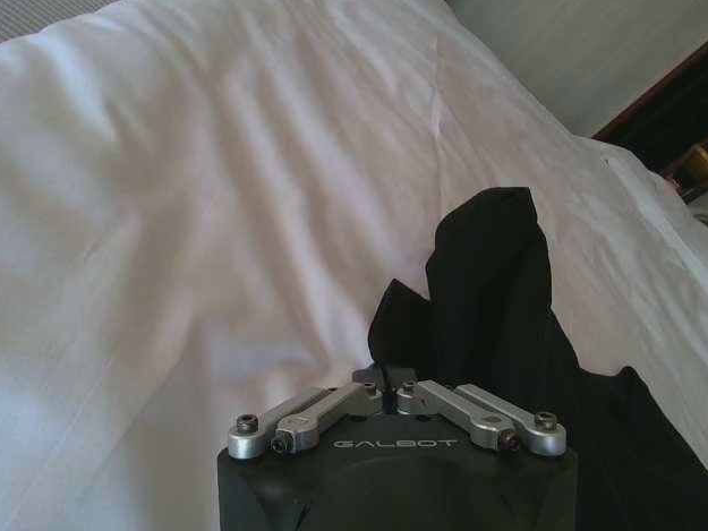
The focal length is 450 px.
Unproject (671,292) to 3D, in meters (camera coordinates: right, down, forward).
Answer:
(0.540, 0.047, 0.750)

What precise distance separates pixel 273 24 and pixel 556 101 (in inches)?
130.28

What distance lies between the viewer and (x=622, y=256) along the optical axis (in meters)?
0.703

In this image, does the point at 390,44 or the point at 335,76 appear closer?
the point at 335,76

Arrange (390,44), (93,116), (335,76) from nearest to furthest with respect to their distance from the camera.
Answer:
1. (93,116)
2. (335,76)
3. (390,44)

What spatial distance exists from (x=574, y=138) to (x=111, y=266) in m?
1.491

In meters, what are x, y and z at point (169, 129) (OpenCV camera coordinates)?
(-0.104, -0.077, 0.253)

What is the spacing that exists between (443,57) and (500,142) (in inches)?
7.94

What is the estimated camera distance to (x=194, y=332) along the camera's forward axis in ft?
0.588

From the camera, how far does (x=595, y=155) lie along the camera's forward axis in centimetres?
138.7

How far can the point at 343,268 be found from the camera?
26.9 cm

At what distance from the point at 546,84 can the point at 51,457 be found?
11.834 ft

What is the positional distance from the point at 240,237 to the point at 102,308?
0.281 feet

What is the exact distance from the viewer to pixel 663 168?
3.083m

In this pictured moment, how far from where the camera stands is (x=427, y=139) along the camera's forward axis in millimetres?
471

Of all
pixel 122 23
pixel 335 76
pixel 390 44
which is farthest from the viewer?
pixel 390 44

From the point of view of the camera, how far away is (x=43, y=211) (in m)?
0.170

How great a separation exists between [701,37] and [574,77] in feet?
2.457

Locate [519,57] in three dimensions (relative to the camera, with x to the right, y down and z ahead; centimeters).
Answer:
(113.2, -142.7, 305.8)

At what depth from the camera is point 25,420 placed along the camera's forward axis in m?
0.127

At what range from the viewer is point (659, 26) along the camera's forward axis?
284.8 centimetres

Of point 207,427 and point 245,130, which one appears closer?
point 207,427
